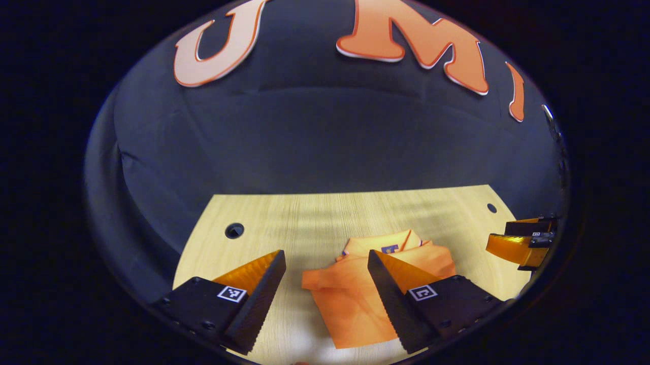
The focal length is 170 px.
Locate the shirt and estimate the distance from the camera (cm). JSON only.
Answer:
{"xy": [350, 299], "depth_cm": 22.0}

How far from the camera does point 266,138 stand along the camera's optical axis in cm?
31.7

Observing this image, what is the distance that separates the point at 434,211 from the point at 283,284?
0.443 m

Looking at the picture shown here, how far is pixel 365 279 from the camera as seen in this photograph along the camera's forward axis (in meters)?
0.250

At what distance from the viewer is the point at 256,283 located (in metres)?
0.082

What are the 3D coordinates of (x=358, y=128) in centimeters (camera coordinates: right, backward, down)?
(6.6, -29.7, -13.1)

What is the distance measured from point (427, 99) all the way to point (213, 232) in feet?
2.022

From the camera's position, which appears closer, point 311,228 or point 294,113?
point 294,113

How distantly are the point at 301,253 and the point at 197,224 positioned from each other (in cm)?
34.1

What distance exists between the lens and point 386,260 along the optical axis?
118 millimetres

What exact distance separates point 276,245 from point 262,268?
24.7 cm

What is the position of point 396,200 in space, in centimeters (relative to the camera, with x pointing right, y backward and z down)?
(20.6, -44.1, 4.5)

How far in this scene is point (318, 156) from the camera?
349mm

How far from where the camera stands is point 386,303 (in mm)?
78

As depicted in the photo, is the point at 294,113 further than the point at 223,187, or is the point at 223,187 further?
the point at 223,187

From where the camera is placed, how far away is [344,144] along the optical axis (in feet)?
1.073

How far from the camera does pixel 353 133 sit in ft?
1.001
